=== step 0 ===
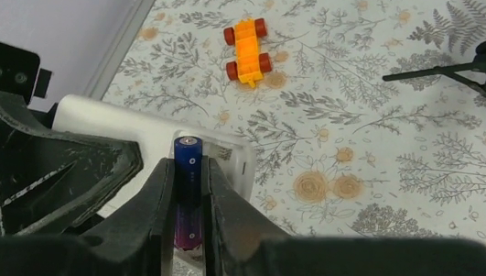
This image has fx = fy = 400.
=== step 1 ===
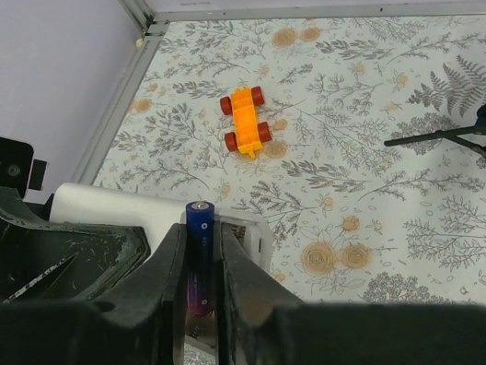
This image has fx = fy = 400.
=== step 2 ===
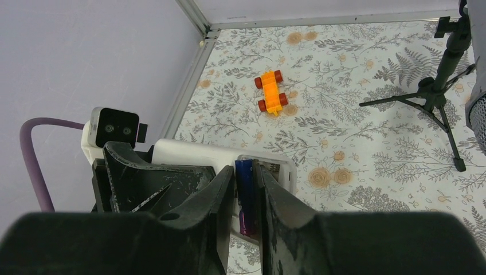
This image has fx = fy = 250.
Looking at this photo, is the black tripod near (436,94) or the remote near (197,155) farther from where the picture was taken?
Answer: the black tripod
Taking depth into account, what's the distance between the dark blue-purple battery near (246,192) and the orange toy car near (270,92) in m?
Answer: 0.437 m
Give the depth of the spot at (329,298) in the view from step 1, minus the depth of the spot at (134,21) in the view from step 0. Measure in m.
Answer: -0.257 m
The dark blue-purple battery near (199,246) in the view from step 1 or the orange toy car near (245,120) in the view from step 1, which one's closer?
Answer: the dark blue-purple battery
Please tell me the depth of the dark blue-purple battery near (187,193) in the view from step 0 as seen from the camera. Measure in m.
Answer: 0.136 m
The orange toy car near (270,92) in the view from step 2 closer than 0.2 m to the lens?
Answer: no
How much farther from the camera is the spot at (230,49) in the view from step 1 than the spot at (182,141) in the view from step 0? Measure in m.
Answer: 0.525 m
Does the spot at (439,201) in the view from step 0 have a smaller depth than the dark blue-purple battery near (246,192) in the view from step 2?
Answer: no
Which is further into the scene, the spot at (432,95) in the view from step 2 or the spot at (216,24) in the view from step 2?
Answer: the spot at (216,24) in the view from step 2
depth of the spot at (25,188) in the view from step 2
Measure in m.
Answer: 0.467 m
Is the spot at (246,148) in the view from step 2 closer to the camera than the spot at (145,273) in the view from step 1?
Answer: no
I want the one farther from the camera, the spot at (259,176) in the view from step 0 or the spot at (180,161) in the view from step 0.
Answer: the spot at (259,176) in the view from step 0
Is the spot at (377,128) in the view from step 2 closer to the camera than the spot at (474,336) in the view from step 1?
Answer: no
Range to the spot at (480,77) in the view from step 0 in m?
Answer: 0.475 m
